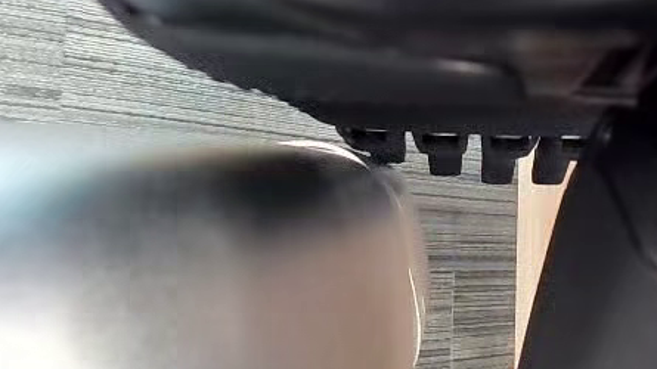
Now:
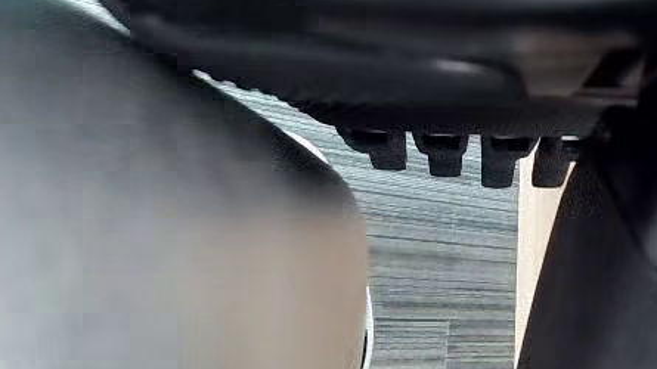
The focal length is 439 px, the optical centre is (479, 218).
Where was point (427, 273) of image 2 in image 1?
[433, 227]
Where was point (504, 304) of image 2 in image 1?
[505, 255]
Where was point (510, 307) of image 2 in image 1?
[511, 259]
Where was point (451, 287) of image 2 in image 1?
[455, 240]
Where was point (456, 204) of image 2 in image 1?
hidden
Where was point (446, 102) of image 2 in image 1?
on the gripper
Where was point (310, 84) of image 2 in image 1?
on the gripper
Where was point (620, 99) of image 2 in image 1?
on the gripper
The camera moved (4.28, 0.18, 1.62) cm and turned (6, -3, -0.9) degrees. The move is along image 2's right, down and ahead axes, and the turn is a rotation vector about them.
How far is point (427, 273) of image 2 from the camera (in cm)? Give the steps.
Same point in image 1: (433, 227)
Lens distortion: small
Without the rotation = (433, 227) rotated by (-6, 3, 0.9) degrees = (455, 273)
Shift in x = 455 - 427 = 28 px
Pixels from centre = 455 - 479 = -24 px
Depth = (focal length · move right - pixels from centre · move ahead) / shift = (439 · 4.28 - (-24) · 1.62) / 28 = (1878.92 - (-38.88)) / 28 = 1917.8 / 28 = 68.5 cm
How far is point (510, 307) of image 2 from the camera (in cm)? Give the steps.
Same point in image 1: (511, 259)
Lens distortion: small
Without the rotation = (511, 259) rotated by (-6, 3, 0.9) degrees = (534, 307)
Shift in x = 534 - 510 = 24 px
Pixels from centre = 534 - 479 = 55 px
Depth = (focal length · move right - pixels from centre · move ahead) / shift = (439 · 4.28 - 55 · 1.62) / 24 = (1878.92 - 89.1) / 24 = 1789.82 / 24 = 74.6 cm
